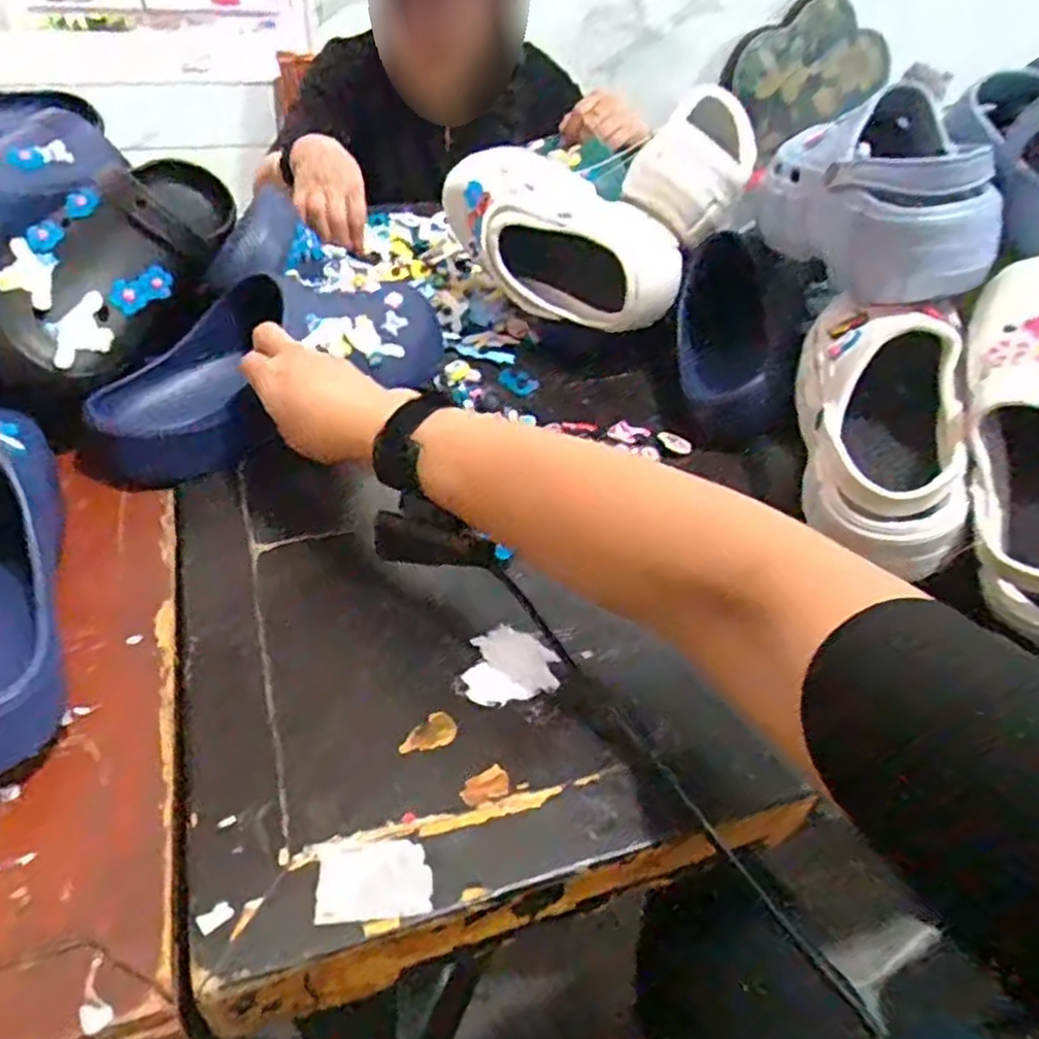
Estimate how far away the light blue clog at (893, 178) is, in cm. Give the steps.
Edge pixels: (752, 196), (1002, 196)
Actual size ≈ 18.6 cm
Size in pixels = 1002 − 752 = 250 px
Focal length ≈ 760 px
Depth = focal length × actual size / size in pixels = 760 × 18.6 / 250 = 56.5 cm
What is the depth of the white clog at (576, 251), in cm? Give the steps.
Edge pixels: (446, 178), (671, 309)
Actual size ≈ 23.8 cm
Size in pixels = √((671 − 446)² + (309 − 178)²) = 260 px
Depth = focal length × actual size / size in pixels = 760 × 23.8 / 260 = 69.6 cm
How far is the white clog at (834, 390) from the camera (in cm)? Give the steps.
Edge pixels: (889, 308), (901, 579)
Actual size ≈ 18.1 cm
Size in pixels = √((901 − 889)² + (579 − 308)²) = 271 px
Depth = focal length × actual size / size in pixels = 760 × 18.1 / 271 = 50.8 cm
